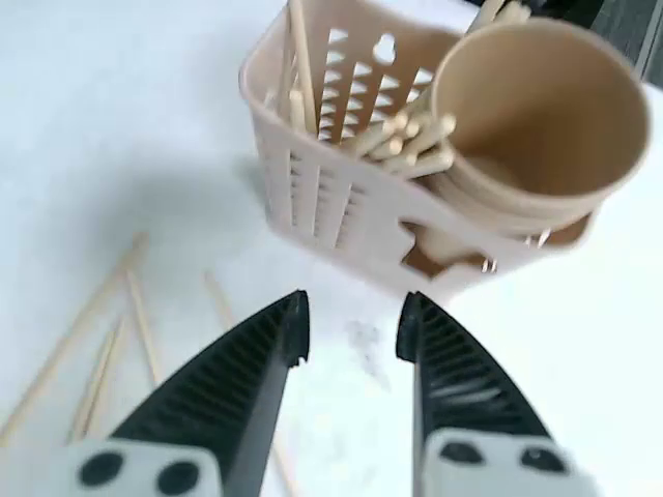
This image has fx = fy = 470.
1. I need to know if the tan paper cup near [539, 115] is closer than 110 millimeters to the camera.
no
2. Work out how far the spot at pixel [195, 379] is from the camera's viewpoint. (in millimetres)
99 millimeters
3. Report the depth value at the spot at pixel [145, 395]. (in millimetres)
288 millimeters
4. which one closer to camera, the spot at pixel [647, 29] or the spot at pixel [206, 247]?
the spot at pixel [206, 247]
